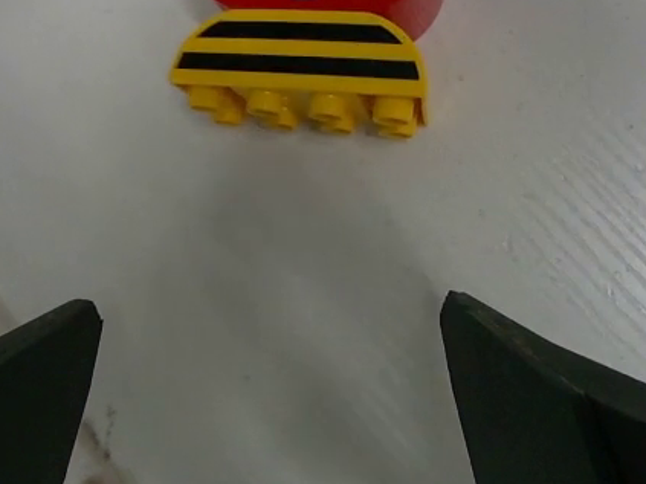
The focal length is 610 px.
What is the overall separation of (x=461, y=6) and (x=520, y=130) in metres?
0.037

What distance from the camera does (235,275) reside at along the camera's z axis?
0.175m

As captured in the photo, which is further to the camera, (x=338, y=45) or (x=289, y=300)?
(x=289, y=300)

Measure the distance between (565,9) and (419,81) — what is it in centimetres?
5.5

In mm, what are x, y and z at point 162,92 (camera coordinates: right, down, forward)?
(-49, -46, 181)

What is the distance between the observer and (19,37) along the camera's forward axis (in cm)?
19.2

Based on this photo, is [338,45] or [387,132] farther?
[387,132]

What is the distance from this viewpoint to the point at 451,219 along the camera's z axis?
0.538 ft

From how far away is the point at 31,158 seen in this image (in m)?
0.190

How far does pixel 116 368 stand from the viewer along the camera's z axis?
7.16 inches

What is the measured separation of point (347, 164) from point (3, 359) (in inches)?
4.00

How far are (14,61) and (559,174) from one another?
0.562ft

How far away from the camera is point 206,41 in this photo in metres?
0.145

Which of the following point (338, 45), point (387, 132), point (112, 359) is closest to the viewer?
point (338, 45)

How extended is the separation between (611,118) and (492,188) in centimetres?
3.4

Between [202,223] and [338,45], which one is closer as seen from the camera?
[338,45]

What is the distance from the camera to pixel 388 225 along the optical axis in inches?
6.58

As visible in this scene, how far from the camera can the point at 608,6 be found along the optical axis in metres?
0.157

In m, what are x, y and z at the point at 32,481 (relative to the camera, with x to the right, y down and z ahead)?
(-0.054, 0.045, 0.110)

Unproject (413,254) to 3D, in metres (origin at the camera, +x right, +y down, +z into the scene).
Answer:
(0.024, 0.003, 0.166)

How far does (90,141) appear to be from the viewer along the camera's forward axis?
0.185 m

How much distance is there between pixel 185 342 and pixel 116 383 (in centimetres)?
2.6

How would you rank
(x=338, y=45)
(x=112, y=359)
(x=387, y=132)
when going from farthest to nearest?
(x=112, y=359), (x=387, y=132), (x=338, y=45)
